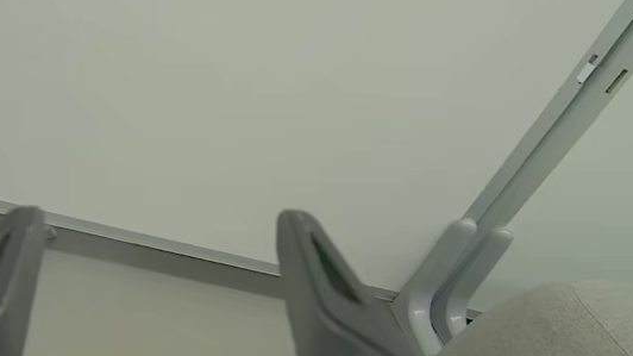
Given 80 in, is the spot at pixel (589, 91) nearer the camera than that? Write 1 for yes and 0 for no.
1
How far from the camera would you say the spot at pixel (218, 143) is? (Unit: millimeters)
About 718 mm from the camera.
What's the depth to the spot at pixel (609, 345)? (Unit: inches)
I'd say 22.9 in.
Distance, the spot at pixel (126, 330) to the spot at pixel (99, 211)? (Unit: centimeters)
roughly 15.8 cm
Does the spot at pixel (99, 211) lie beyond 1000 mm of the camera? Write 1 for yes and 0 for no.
0
